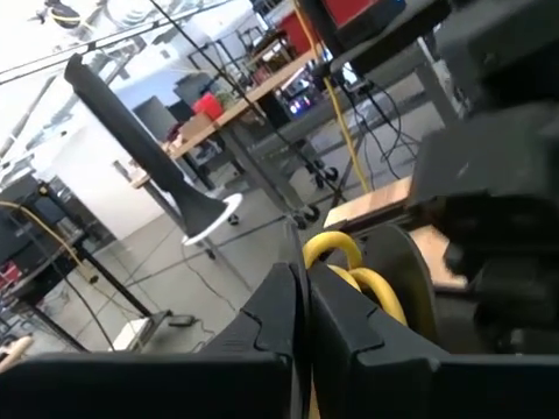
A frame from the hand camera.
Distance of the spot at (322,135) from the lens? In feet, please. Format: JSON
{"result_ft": 9.0}
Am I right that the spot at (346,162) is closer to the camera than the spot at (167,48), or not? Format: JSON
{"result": true}
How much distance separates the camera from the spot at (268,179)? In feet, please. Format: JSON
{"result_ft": 8.7}
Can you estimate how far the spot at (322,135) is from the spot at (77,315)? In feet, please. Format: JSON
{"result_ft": 9.1}
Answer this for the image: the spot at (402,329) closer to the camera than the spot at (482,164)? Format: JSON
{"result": true}
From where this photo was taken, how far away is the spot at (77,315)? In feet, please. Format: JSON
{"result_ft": 11.4}
